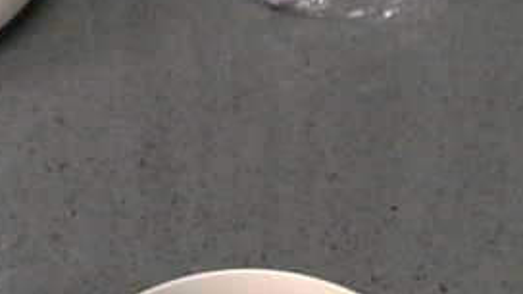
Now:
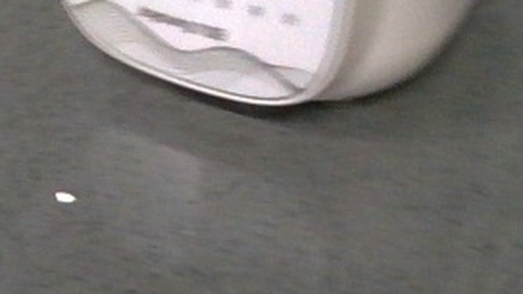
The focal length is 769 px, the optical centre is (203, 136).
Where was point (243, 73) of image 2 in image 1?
out of view
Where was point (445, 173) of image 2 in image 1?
[31, 112]
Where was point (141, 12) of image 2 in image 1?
out of view
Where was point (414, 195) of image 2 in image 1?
out of view
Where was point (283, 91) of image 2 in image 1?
out of view
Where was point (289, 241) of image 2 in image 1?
out of view
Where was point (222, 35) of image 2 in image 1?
out of view
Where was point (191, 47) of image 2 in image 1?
out of view
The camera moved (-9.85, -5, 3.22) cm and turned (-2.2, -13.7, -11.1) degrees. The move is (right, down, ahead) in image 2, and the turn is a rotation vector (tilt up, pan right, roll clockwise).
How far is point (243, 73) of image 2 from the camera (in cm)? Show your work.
In image 1: out of view, so can't triangulate
Estimated depth ≈ 34.4 cm
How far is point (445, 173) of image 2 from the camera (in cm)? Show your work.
In image 1: (31, 112)
Lens distortion: small
Corrected for the turn = (31, 112) rotated by (2.2, 13.7, 11.1) degrees = (227, 69)
Disparity in x = 227 - 445 = -218 px
Pixels from centre = 227 - 203 = 24 px
Depth = (focal length · move right - pixels from centre · move ahead) / disparity = (769 · (-9.85) - 24 · 3.22) / (-218) = (-7574.65 - 77.28) / (-218) = -7651.93 / (-218) = 35.1 cm
